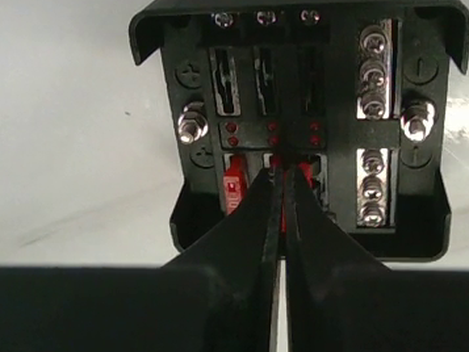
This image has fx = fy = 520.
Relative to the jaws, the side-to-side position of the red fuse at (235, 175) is 0.9 centimeters left.
